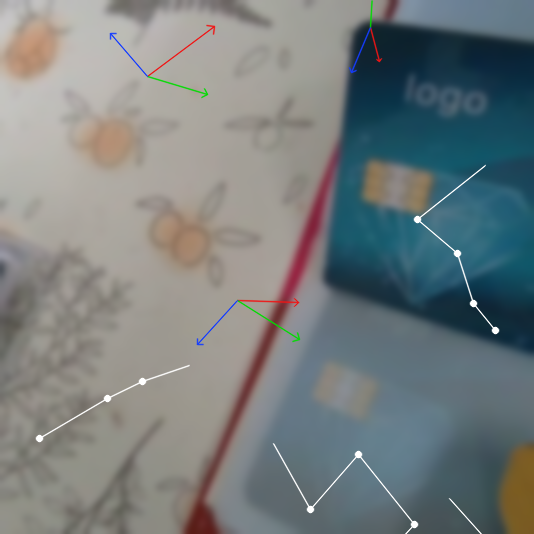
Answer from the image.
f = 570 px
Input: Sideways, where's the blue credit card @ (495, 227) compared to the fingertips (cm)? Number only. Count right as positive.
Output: 4.4
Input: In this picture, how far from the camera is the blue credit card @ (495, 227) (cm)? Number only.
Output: 9.3
